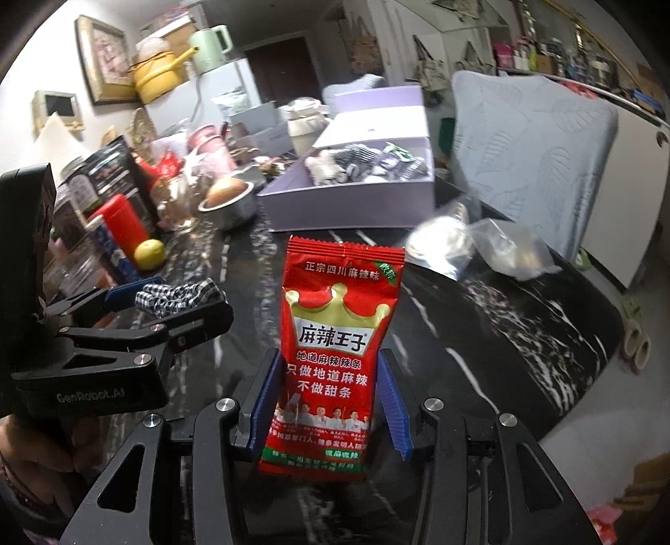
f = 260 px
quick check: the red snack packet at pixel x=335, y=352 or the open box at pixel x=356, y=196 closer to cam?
The nearer one is the red snack packet.
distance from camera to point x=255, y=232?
Roughly 37.4 cm from the viewpoint.
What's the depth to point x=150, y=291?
About 15.7 cm.
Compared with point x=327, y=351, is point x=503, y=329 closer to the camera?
No
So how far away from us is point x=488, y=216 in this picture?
27.2 cm or so.
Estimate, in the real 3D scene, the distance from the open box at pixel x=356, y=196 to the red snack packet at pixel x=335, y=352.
21.3 cm or so.
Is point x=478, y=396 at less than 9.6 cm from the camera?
No
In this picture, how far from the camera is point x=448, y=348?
Roughly 17.0 cm from the viewpoint.
